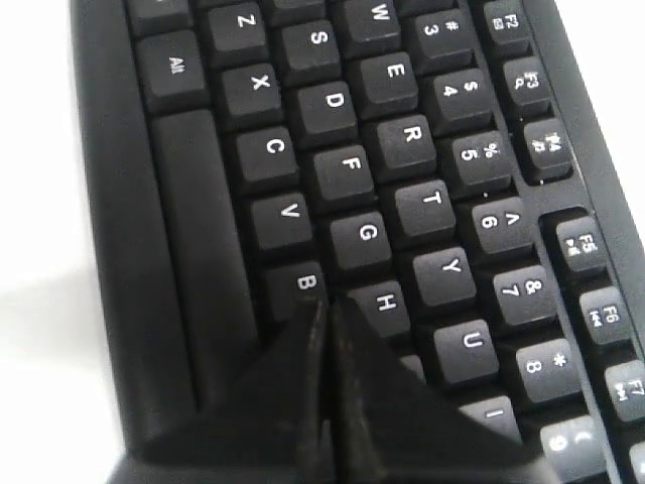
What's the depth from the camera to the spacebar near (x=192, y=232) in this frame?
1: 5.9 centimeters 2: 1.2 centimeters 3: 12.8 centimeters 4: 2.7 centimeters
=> 3
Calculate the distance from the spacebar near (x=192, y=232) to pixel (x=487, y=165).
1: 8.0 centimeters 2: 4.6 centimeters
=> 1
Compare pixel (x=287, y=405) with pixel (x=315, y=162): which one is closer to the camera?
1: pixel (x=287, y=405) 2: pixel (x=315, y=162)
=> 1
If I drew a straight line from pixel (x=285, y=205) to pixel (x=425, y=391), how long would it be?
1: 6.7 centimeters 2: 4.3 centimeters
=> 1
